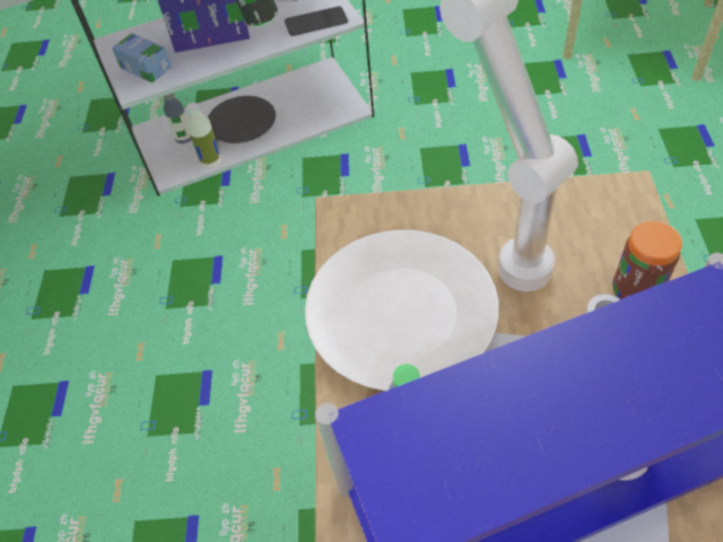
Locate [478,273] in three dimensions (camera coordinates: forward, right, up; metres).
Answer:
(0.972, 0.156, -0.004)

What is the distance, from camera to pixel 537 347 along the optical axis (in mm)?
702

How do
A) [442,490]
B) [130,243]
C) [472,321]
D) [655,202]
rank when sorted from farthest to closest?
[130,243]
[655,202]
[472,321]
[442,490]

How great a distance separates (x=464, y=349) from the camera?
91.1cm

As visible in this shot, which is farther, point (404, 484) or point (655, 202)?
point (655, 202)

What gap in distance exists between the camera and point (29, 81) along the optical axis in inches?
93.49

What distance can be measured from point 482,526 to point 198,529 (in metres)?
1.01

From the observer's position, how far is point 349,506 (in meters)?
0.82

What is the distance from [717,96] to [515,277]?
4.925ft

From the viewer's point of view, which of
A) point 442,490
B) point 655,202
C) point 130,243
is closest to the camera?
point 442,490

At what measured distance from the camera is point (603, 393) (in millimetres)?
668

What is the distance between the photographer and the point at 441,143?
2066 millimetres

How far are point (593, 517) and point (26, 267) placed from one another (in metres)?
1.62

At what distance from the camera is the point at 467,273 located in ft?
3.21

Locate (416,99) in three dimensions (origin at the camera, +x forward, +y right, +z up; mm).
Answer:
(2184, 164, 512)

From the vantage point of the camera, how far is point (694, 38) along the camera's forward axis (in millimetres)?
2256

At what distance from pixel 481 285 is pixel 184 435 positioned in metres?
0.90

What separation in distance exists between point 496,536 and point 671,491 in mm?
197

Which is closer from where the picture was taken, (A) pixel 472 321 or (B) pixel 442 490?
(B) pixel 442 490

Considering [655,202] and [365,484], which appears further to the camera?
[655,202]

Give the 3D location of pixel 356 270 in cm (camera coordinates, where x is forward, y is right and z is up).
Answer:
(100.3, -0.7, 0.1)

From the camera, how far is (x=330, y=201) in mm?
1096

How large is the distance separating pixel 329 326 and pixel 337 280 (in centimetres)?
7.4
